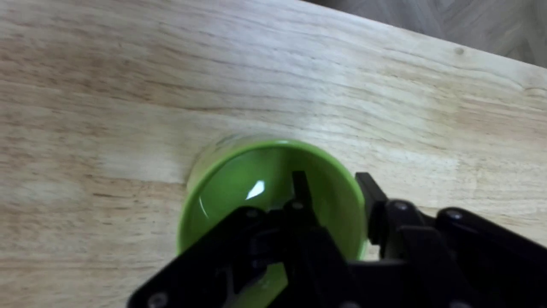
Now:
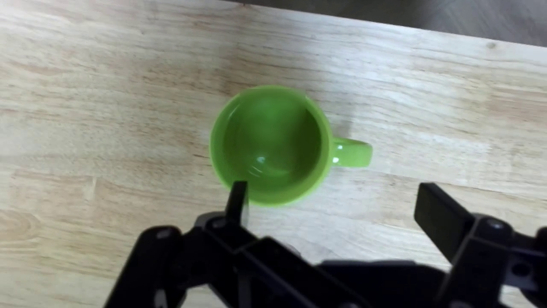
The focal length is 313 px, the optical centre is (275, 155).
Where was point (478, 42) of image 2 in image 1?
[447, 47]
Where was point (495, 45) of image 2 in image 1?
[463, 51]
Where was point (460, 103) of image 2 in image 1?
[431, 115]
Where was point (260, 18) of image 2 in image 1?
out of view
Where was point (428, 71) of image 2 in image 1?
[400, 77]
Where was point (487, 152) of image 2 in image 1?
[455, 169]
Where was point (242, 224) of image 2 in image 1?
on the gripper
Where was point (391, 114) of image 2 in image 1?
[362, 128]
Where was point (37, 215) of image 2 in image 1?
out of view
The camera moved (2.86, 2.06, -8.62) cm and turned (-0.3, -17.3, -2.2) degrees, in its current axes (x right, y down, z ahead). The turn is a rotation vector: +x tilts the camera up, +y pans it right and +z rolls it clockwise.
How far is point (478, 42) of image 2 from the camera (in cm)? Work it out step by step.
In image 1: (447, 47)
Lens distortion: small
Corrected for the turn = (447, 47) rotated by (0.3, 17.3, 2.2) degrees = (607, 27)
Disparity in x = 607 - 478 = 129 px
Pixels from centre = 607 - 275 = 332 px
Depth = (focal length · move right - pixels from centre · move ahead) / disparity = (313 · 2.86 - 332 · (-8.62)) / 129 = (895.18 - (-2861.84)) / 129 = 3757.02 / 129 = 29.1 cm
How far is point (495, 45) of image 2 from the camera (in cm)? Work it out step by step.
In image 1: (463, 51)
Lens distortion: small
Corrected for the turn = (463, 51) rotated by (0.3, 17.3, 2.2) degrees = (633, 30)
Disparity in x = 633 - 495 = 138 px
Pixels from centre = 633 - 275 = 358 px
Depth = (focal length · move right - pixels from centre · move ahead) / disparity = (313 · 2.86 - 358 · (-8.62)) / 138 = (895.18 - (-3085.96)) / 138 = 3981.14 / 138 = 28.8 cm
